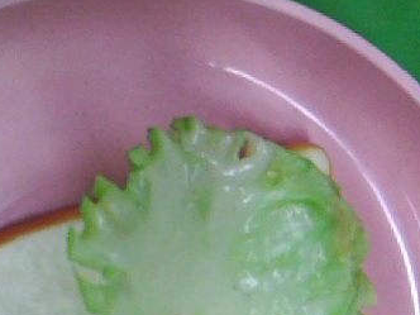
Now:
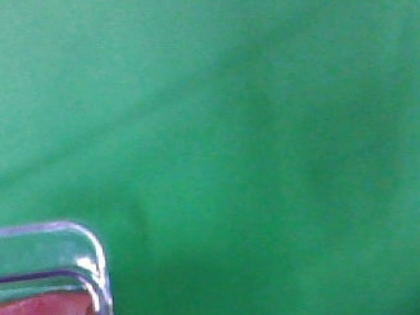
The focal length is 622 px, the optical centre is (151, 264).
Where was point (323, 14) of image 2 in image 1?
out of view
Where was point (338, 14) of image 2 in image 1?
out of view
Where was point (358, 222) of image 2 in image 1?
out of view
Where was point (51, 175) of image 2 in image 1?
out of view
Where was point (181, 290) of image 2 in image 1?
out of view
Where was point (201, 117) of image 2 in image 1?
out of view
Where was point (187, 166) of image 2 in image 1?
out of view
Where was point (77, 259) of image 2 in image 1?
out of view
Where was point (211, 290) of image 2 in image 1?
out of view
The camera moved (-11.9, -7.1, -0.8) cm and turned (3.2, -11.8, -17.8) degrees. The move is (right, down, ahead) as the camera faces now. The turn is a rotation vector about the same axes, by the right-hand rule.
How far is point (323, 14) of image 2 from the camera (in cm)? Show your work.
Same point in image 1: out of view, so can't triangulate
Estimated depth ≈ 18.8 cm
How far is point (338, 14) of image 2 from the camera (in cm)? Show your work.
Same point in image 1: out of view, so can't triangulate
Estimated depth ≈ 18.8 cm
